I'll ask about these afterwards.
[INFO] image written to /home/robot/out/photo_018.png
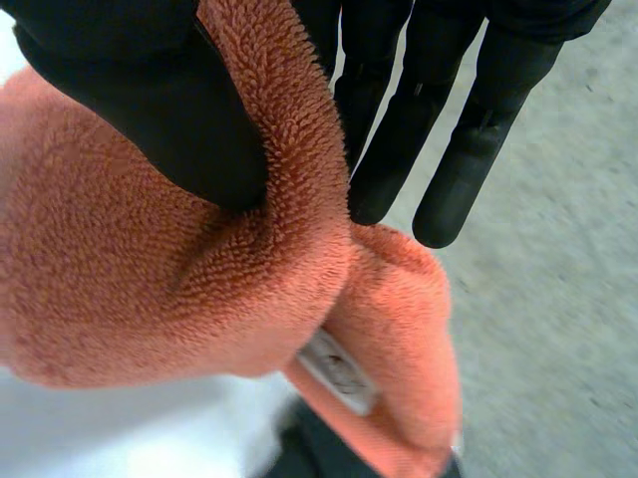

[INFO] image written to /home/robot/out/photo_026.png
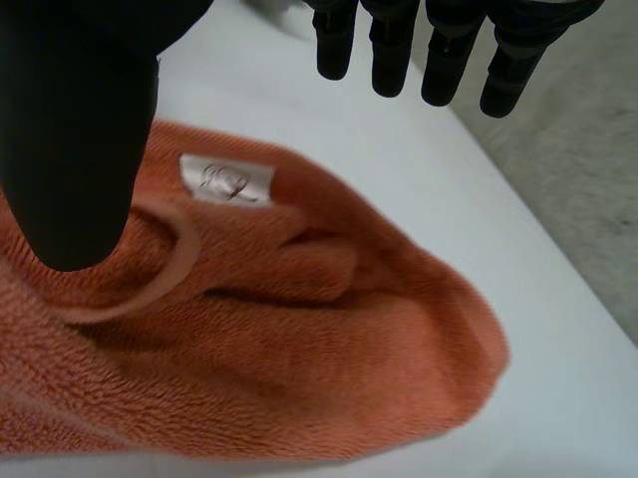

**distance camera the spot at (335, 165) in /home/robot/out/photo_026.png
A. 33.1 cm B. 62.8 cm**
A.

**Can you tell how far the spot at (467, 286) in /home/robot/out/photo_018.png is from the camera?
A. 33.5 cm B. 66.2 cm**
B.

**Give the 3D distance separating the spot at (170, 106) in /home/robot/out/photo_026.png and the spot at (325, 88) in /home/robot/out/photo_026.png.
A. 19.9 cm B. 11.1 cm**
A.

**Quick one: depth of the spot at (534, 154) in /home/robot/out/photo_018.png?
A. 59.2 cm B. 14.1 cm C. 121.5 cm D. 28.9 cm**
A.

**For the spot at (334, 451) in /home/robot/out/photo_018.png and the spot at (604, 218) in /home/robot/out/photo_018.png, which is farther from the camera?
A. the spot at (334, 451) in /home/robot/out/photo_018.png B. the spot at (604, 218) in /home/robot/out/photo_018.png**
B.

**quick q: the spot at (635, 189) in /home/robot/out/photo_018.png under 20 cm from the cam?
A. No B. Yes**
A.

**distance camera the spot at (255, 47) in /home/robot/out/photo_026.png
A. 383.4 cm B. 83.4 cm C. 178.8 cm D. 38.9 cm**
D.

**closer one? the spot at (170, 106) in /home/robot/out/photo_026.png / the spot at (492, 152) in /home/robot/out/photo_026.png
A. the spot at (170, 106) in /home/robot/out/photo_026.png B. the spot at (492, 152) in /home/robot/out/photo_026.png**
A.

